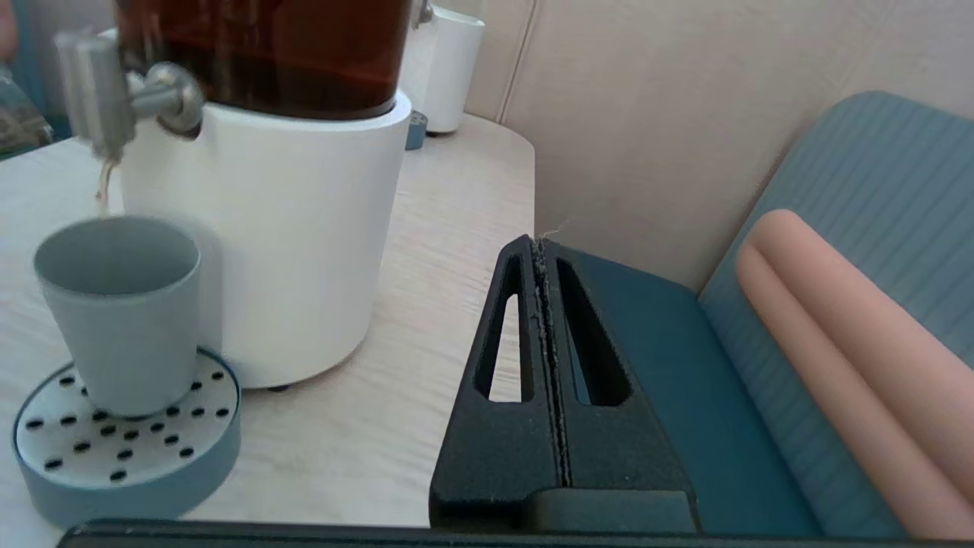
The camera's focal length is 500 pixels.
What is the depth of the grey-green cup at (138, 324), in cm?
31.0
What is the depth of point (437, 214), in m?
0.76
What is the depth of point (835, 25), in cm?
112.6
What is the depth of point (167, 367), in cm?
30.1
